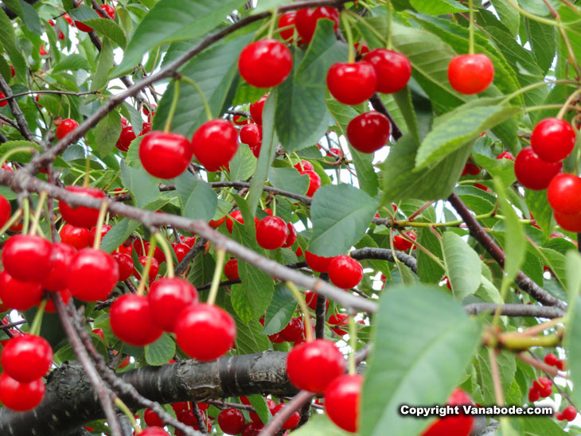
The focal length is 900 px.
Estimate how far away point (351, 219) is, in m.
0.522
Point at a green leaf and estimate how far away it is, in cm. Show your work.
Pixel: (339, 218)
Endpoints: (317, 254), (356, 188)
Span in the image = √((356 − 317)² + (254 − 188)²) = 77 px
Actual span ≈ 4.4 cm
Depth = focal length × actual span ÷ span in the image = 900 × 4.4 ÷ 77 = 51.4 cm
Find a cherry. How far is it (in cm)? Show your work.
Pixel: (205, 332)
Endpoints: (176, 325), (235, 337)
Span in the image = √((235 − 176)² + (337 − 325)²) = 60 px
Actual span ≈ 2.0 cm
Depth = focal length × actual span ÷ span in the image = 900 × 2.0 ÷ 60 = 30.0 cm
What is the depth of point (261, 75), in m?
0.364
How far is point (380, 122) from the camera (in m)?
0.420
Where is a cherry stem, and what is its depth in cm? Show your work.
Pixel: (302, 309)
Endpoints: (291, 282), (312, 340)
Span in the image = √((312 − 291)² + (340 − 282)²) = 62 px
Actual span ≈ 2.1 cm
Depth = focal length × actual span ÷ span in the image = 900 × 2.1 ÷ 62 = 30.5 cm
